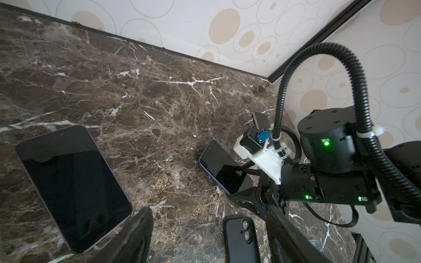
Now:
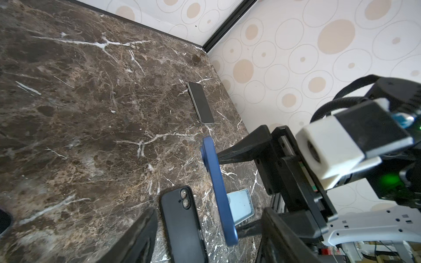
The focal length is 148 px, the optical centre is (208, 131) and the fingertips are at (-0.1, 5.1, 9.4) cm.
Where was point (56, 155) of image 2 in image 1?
[158, 166]
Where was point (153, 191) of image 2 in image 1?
[219, 215]
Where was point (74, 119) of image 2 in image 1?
[170, 140]
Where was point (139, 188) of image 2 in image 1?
[208, 208]
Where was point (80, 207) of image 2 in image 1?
[167, 212]
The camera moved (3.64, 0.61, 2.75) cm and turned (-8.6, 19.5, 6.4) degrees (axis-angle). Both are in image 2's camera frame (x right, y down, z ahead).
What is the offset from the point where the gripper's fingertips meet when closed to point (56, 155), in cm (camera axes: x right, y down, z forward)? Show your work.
In image 1: (158, 166)
Lens distortion: small
Without the rotation = (158, 166) rotated by (8.6, -19.5, -6.4) degrees = (99, 157)
Disparity in x = 99 - 56 = 43 px
Pixels from centre = 99 - 208 = -109 px
Depth = (focal length * move right - pixels from centre * move ahead) / disparity = (148 * 3.64 - (-109) * 2.75) / 43 = (538.72 - (-299.75)) / 43 = 838.47 / 43 = 19.5 cm
Right of the camera ≈ -20.2 cm
Down from the camera ≈ 3.0 cm
Offset = (right, down, depth) - fingertips = (-20.2, 3.0, 19.5) - (-0.1, 5.1, 9.4) = (-20.1, -2.1, 10.1) cm
If I closed now, would that point be between the fingertips? no
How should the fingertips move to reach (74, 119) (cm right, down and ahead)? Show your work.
In image 1: (170, 140)
Lens distortion: small
Without the rotation = (170, 140) rotated by (8.6, -19.5, -6.4) degrees = (109, 125)
Disparity in x = 109 - 74 = 35 px
Pixels from centre = 109 - 208 = -99 px
Depth = (focal length * move right - pixels from centre * move ahead) / disparity = (148 * 3.64 - (-99) * 2.75) / 35 = (538.72 - (-272.25)) / 35 = 810.97 / 35 = 23.2 cm
Right of the camera ≈ -21.2 cm
Down from the camera ≈ -1.7 cm
Offset = (right, down, depth) - fingertips = (-21.2, -1.7, 23.2) - (-0.1, 5.1, 9.4) = (-21.1, -6.8, 13.8) cm
If I closed now, would that point be between the fingertips? no
